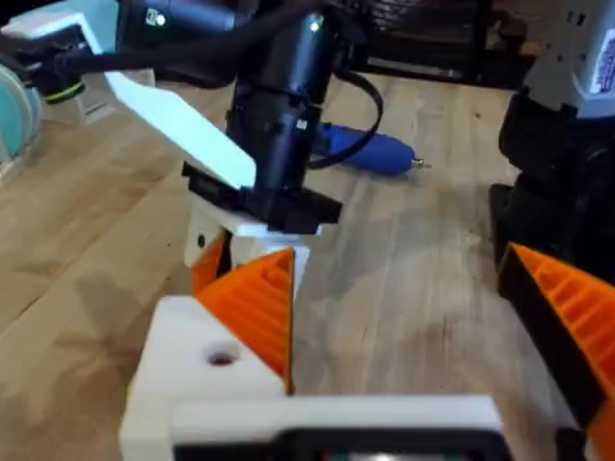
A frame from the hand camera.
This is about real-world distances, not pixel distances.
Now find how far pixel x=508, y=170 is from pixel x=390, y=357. 37.4 centimeters.
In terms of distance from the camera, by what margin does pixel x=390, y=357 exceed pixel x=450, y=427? 26.0 centimeters.
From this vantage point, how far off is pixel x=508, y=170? 62.5 centimeters.
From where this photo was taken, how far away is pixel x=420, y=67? 168.5 centimeters.
